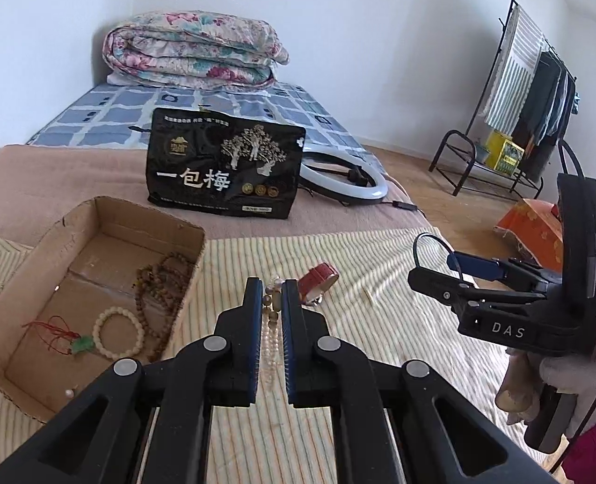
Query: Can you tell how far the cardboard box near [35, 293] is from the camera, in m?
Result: 0.206 metres
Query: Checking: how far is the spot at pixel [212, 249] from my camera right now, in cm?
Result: 37.8 centimetres
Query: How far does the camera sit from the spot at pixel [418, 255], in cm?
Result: 50.1 centimetres
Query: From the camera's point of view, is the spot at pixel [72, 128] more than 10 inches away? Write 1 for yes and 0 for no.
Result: 1
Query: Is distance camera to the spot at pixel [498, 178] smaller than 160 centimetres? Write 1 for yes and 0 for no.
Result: 0
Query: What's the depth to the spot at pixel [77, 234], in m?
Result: 0.277 metres
